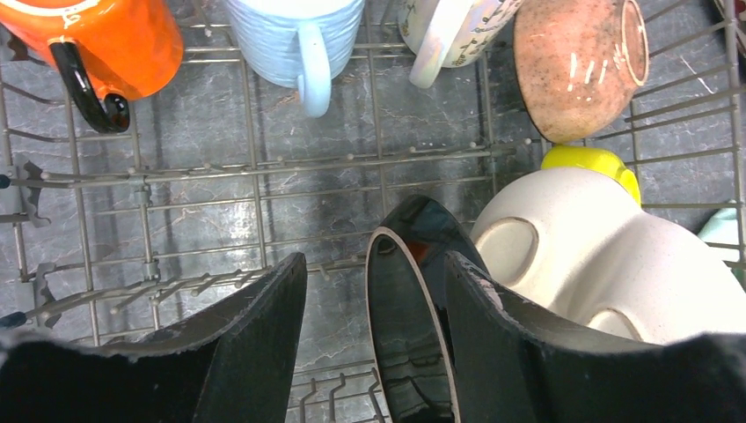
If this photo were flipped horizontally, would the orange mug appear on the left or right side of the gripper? right
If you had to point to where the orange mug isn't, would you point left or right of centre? right
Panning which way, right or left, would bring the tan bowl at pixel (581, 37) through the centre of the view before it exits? right
